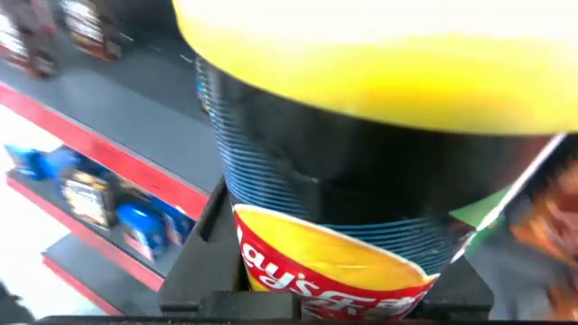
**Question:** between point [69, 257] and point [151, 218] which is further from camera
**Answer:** point [69, 257]

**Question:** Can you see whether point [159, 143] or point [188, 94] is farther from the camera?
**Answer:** point [188, 94]

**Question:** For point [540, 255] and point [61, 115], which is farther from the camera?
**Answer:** point [61, 115]

